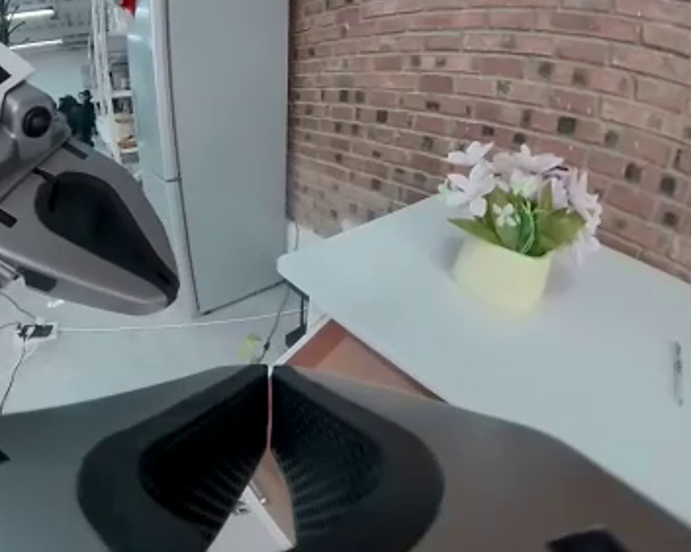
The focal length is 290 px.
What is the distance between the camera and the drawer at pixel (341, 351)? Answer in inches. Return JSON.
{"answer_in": 24.2}
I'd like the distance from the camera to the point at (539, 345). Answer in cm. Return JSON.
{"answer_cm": 35.3}
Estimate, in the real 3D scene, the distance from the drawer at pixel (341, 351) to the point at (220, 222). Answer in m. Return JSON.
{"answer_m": 0.822}
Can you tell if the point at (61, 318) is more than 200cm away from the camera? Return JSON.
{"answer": false}
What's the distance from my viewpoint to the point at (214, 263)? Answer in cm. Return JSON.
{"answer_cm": 121.7}
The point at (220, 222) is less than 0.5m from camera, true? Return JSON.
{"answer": false}
